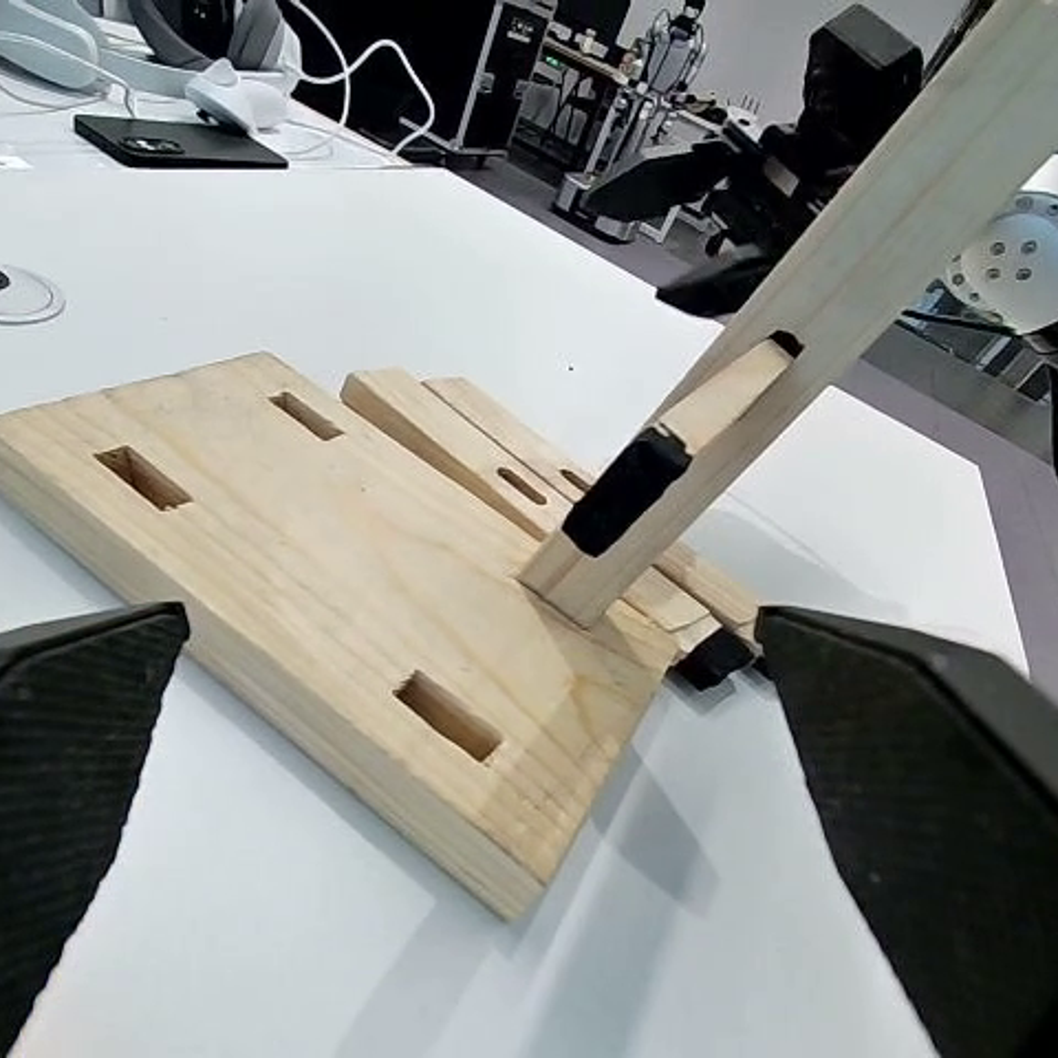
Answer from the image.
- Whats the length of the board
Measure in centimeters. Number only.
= 23.2
